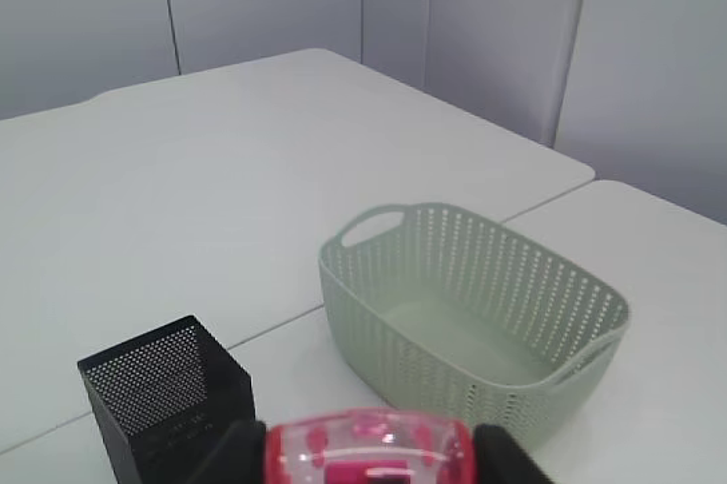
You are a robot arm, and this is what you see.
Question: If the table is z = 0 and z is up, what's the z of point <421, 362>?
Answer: Approximately 7.6 centimetres.

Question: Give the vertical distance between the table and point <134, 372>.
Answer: Approximately 8.5 centimetres.

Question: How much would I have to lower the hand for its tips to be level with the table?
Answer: Approximately 26.2 centimetres.

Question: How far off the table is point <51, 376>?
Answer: Approximately 0.0 centimetres.

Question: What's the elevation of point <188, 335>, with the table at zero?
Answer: Approximately 9.4 centimetres.

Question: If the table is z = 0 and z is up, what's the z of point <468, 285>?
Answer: Approximately 2.0 centimetres.

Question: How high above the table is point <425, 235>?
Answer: Approximately 5.5 centimetres.

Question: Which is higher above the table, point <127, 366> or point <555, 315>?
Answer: Point <127, 366>.

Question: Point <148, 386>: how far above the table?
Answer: Approximately 7.2 centimetres.

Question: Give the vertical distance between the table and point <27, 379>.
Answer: Approximately 0.0 centimetres.

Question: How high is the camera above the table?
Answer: Approximately 36.0 centimetres.

